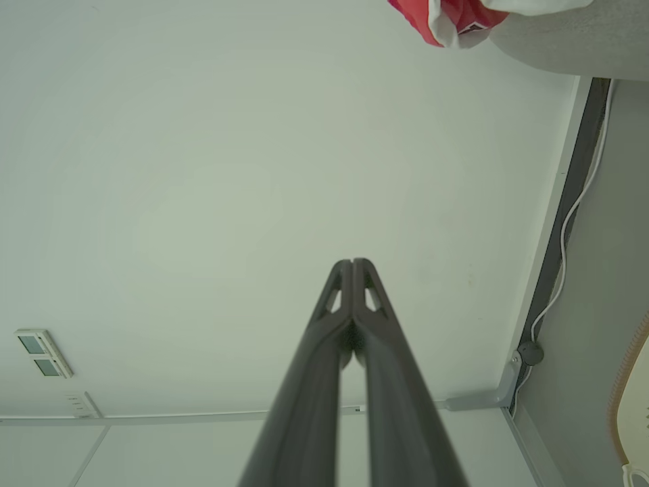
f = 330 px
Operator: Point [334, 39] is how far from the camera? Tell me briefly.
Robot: Maybe 20.4 in.
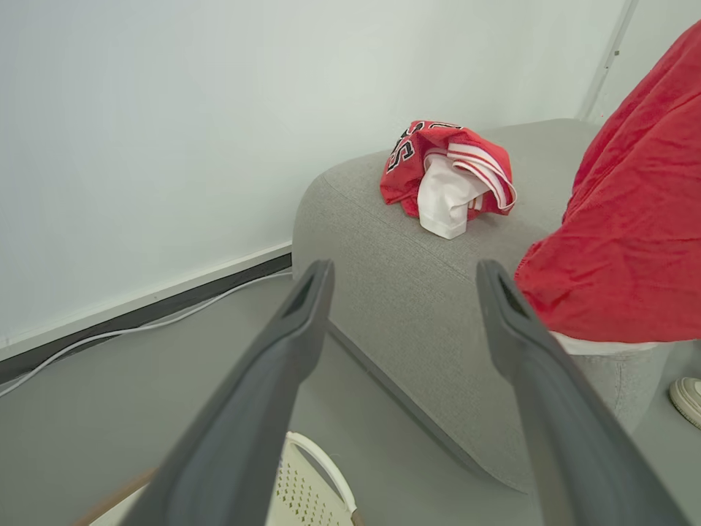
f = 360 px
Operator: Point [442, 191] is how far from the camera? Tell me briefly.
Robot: Maybe 15.9 in.
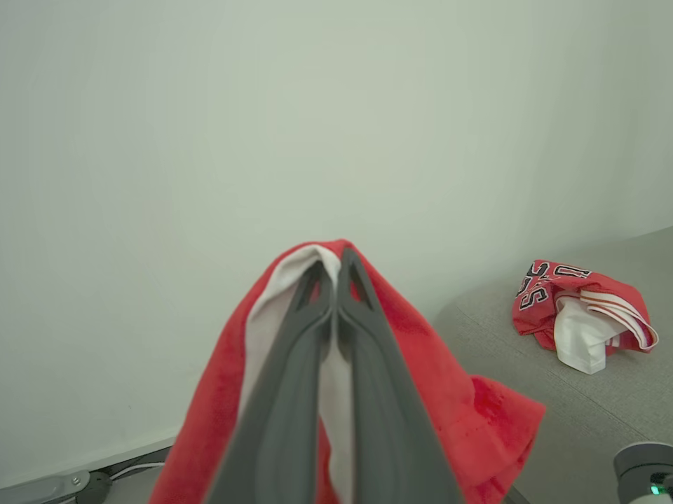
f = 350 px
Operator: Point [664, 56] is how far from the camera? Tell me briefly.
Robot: Maybe 32.7 in.
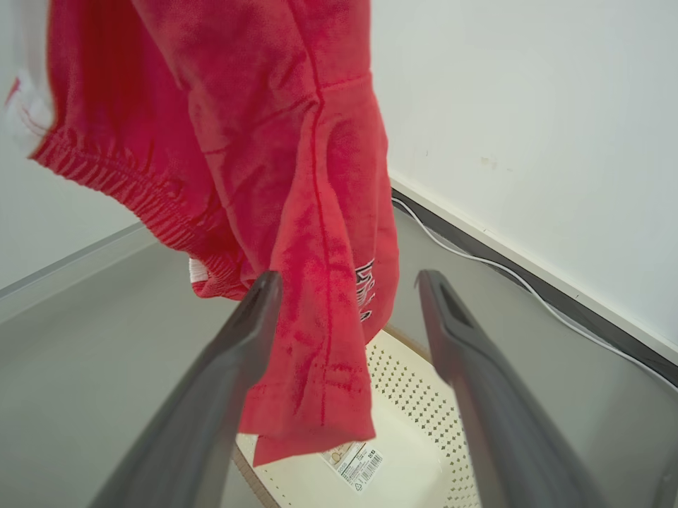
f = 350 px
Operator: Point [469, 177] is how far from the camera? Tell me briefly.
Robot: Maybe 25.0 in.
